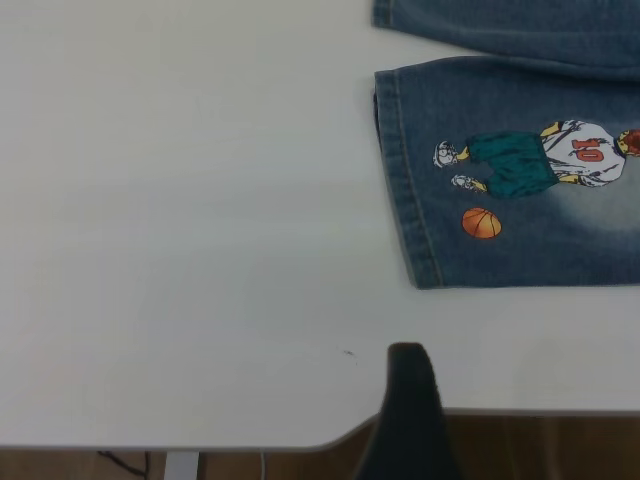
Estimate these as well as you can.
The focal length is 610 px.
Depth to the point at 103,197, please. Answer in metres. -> Around 0.435 m
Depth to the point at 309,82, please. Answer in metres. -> Around 0.469 m
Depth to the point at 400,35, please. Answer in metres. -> Around 0.486 m
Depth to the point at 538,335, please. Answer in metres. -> Around 0.362 m
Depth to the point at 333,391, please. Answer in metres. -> Around 0.359 m
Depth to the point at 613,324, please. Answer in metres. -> Around 0.362 m
